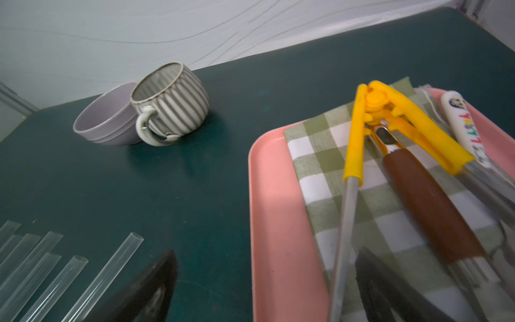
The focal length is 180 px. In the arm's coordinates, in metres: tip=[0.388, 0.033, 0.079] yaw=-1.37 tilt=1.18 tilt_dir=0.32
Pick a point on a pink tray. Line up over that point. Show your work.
Pink tray: pixel (290, 295)
Spot straight below the gripper: (287, 280)
Offset right in the image ≈ 0.001 m
Offset up in the image ≈ -0.008 m
Image right, in the arm's axes = (cos(yaw), sin(yaw)) = (cos(-1.37), sin(-1.37)) = (0.199, -0.980)
Image up, in the arm's axes = (-sin(yaw), cos(yaw)) = (0.980, 0.199)
Move = offset right · image right + offset up · image up = 0.001 · (0.199, -0.980) + (-0.008) · (0.980, 0.199) = (-0.008, -0.003) m
New position = tip + move = (0.388, 0.033) + (-0.008, -0.003) = (0.380, 0.030) m
Distance to move = √((-0.008)² + (-0.003)²) = 0.009 m
Lined up to begin with (within 0.02 m)? 0.009 < 0.02, so yes
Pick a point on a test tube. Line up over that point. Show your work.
Test tube: pixel (104, 278)
Spot straight below the gripper: (287, 280)
Offset right in the image ≈ -0.200 m
Offset up in the image ≈ 0.007 m
Image right, in the arm's axes = (cos(yaw), sin(yaw)) = (cos(-1.37), sin(-1.37)) = (0.199, -0.980)
Image up, in the arm's axes = (-sin(yaw), cos(yaw)) = (0.980, 0.199)
Move = offset right · image right + offset up · image up = -0.200 · (0.199, -0.980) + 0.007 · (0.980, 0.199) = (-0.033, 0.197) m
New position = tip + move = (0.388, 0.033) + (-0.033, 0.197) = (0.355, 0.230) m
Distance to move = √((-0.033)² + 0.197²) = 0.200 m
Lined up to begin with (within 0.02 m)? 0.200 ≥ 0.02, so no
